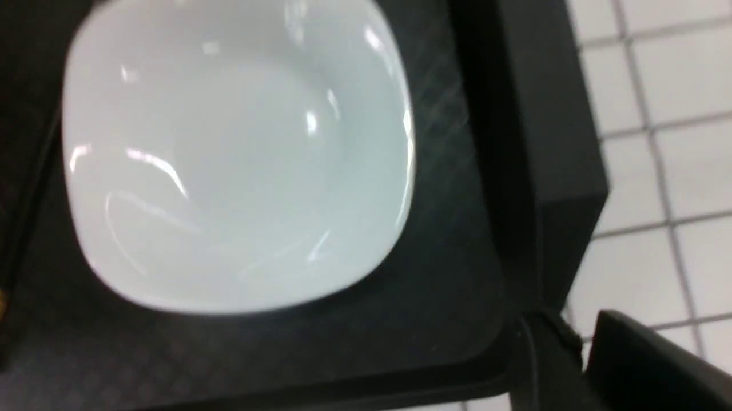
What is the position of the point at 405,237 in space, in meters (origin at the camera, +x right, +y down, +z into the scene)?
(0.011, 0.009, 0.210)

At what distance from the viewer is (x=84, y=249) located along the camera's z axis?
18.3cm

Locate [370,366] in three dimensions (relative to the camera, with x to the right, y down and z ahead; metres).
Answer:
(-0.002, 0.060, 0.205)

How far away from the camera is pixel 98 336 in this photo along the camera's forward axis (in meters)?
0.212

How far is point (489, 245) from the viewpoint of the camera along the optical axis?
0.208 metres

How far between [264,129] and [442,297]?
9.9 cm

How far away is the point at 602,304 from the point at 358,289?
9.7cm

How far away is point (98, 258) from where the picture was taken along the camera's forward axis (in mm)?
182

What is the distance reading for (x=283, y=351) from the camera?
208 mm

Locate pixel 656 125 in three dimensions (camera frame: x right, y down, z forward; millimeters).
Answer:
(113, -36, 211)

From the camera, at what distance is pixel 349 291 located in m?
0.209

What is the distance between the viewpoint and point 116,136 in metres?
0.200

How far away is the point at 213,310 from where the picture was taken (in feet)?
0.595

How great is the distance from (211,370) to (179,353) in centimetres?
1.5

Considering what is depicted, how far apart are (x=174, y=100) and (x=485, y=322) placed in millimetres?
153

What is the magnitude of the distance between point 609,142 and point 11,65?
0.841ft

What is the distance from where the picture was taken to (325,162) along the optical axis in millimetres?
211
